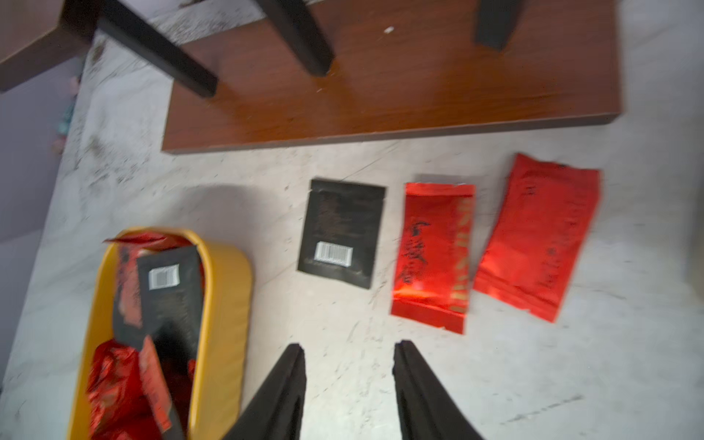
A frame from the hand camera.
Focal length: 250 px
If an outpainting tool extended the scene outward past the red sachet at pixel (551,200), away from the barcoded black sachet at pixel (343,216), which border would grow, right or left? -> Right.
Which side of the barcode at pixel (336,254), left or right from the camera's view, is nearer to the red sachet at pixel (551,200) for a hand to reach in? -> Right.
